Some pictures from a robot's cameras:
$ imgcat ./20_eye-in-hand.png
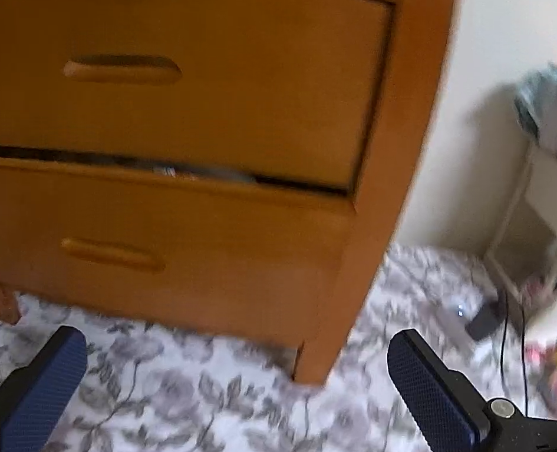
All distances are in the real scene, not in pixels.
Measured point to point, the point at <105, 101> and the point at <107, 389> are 328 millimeters apart.
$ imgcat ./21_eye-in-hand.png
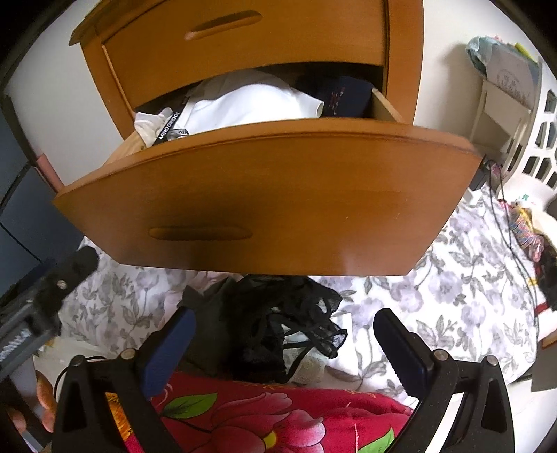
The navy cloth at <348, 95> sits 209 millimeters from the camera.
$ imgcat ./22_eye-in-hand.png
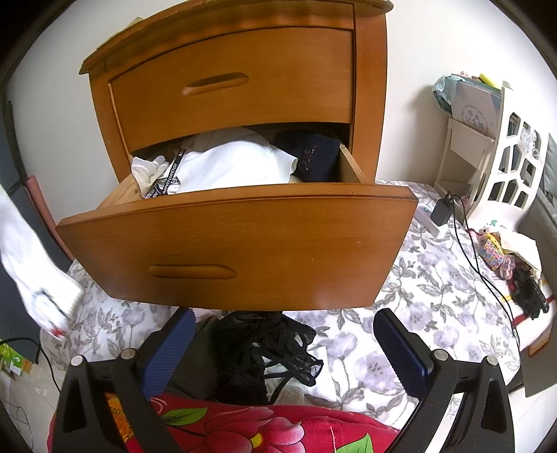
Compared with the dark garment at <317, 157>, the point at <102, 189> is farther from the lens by 436 millimeters.
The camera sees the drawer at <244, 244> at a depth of 160 millimeters.
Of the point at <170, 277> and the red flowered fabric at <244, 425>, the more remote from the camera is the point at <170, 277>.
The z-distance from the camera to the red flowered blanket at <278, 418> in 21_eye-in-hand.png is 93 millimeters.
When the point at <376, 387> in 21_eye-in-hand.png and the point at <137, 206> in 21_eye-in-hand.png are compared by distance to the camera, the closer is the point at <137, 206> in 21_eye-in-hand.png.
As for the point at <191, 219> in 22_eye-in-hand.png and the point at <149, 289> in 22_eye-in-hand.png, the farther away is the point at <149, 289> in 22_eye-in-hand.png.
